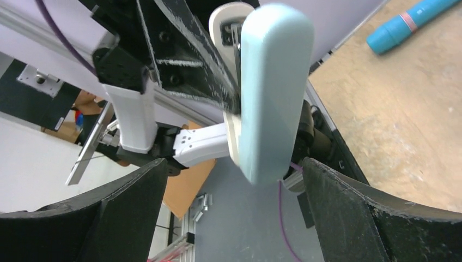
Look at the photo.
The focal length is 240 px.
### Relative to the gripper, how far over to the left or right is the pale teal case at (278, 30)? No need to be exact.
It's 2 cm right.

